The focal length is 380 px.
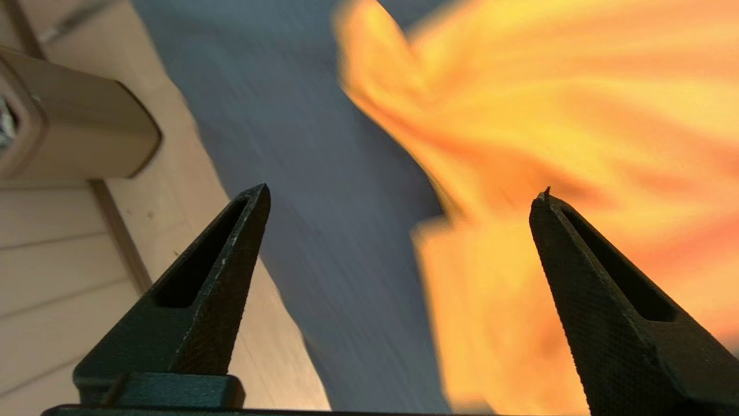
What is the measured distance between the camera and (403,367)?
0.210 metres

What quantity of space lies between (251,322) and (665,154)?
96.4cm

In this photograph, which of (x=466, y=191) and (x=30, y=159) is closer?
(x=466, y=191)

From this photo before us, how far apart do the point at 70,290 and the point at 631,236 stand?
41.84 inches

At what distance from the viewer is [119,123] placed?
876mm

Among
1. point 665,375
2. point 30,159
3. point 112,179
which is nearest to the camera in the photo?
point 665,375

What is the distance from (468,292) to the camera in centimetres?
19.4

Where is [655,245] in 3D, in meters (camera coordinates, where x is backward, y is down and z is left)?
(-0.171, 0.016, -0.131)

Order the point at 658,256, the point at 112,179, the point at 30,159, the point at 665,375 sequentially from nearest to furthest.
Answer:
the point at 665,375
the point at 658,256
the point at 30,159
the point at 112,179

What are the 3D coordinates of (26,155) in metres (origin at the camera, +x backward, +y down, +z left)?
(-0.707, -0.107, 0.650)

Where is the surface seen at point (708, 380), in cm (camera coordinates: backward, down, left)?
(-6.0, 2.7, -5.5)

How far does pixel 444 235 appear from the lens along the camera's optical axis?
0.194m

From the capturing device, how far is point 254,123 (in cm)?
21.9

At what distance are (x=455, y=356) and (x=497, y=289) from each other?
4.3 cm

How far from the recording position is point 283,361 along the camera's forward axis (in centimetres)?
95.9

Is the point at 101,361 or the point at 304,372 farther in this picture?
the point at 304,372

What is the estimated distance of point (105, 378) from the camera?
0.061 metres

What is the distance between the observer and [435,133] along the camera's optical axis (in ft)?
0.612

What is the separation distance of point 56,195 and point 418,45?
3.578 feet

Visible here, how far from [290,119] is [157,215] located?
973mm

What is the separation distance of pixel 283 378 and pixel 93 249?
0.581 m

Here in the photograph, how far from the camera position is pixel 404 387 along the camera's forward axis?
21.1 cm

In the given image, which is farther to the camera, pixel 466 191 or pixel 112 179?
pixel 112 179
